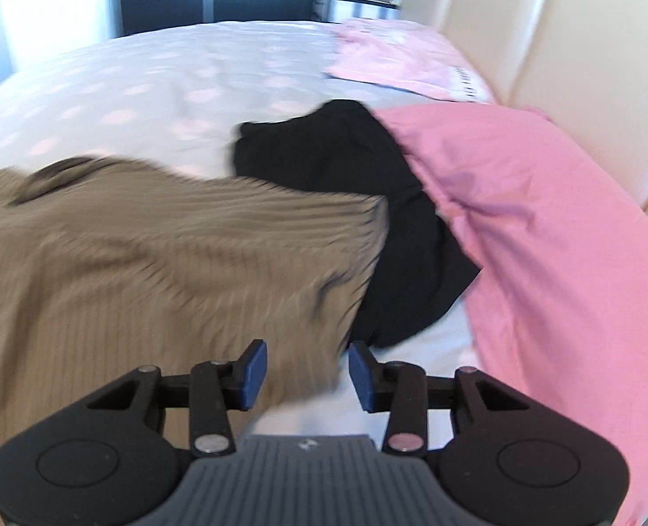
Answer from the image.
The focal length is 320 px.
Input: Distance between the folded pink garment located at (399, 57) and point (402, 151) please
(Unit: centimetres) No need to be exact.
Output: 47 cm
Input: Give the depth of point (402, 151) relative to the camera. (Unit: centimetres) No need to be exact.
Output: 42 cm
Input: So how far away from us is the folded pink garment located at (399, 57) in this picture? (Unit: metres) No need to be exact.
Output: 0.70 m
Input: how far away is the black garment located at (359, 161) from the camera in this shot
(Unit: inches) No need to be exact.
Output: 15 in
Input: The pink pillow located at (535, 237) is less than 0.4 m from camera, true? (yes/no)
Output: yes
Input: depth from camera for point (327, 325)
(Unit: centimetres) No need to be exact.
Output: 26 cm
